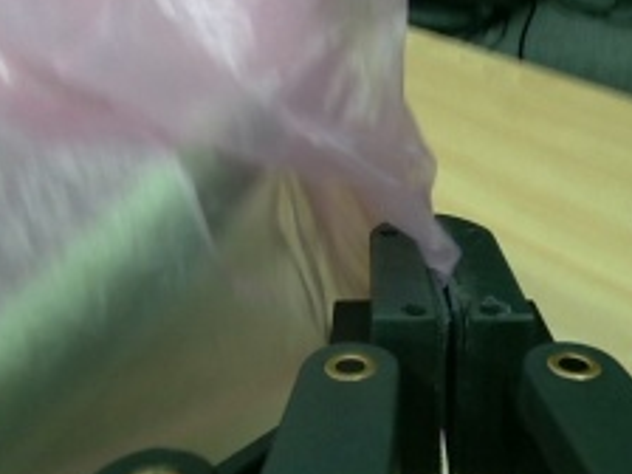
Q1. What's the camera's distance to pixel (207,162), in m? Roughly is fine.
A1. 0.11

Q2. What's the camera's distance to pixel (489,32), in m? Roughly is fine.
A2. 1.63

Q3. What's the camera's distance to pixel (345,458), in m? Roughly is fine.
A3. 0.05

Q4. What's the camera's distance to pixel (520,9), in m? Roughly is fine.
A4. 1.67

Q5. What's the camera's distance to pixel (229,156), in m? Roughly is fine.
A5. 0.11

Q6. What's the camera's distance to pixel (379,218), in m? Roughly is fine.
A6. 0.11

